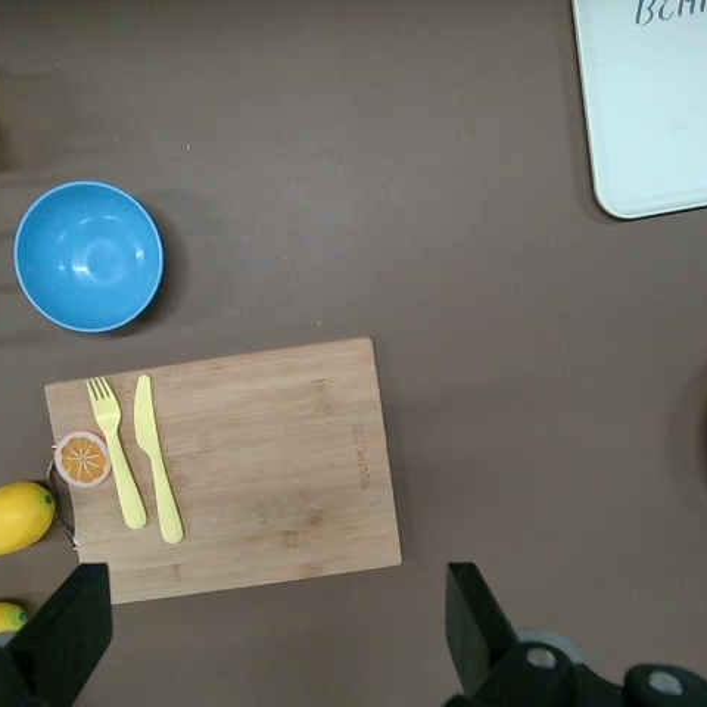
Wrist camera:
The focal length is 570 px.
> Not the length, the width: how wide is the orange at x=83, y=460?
~5.5 centimeters.
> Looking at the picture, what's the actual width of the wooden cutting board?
~32.1 centimeters.
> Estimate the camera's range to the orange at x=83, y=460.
~57.0 centimeters.
